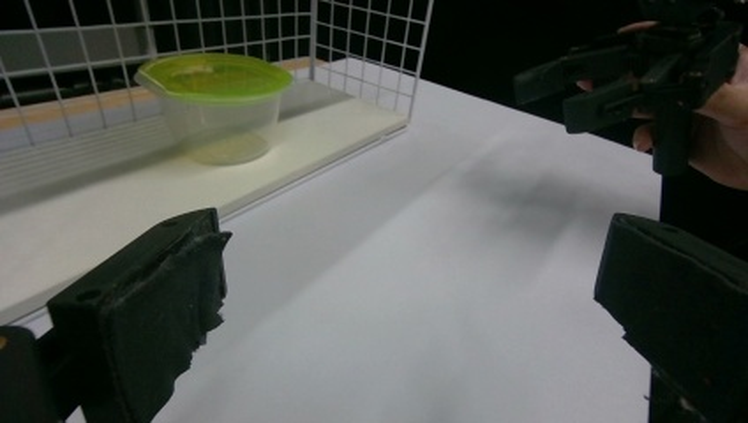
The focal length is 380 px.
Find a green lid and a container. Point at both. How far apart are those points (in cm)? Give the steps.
Green lid: at (209, 76), depth ~ 31.5 cm
Container: at (221, 127), depth ~ 27.7 cm
Difference across the image ~ 5.7 cm
Depth difference = 31.5 - 27.7 = 3.8 cm
Straight-line distance = sqrt(difference across the image**2 + depth difference**2) = sqrt(5.7**2 + 3.8**2) = 6.9 cm
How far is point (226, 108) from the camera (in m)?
0.27
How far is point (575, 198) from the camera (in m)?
0.37
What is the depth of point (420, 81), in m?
0.63
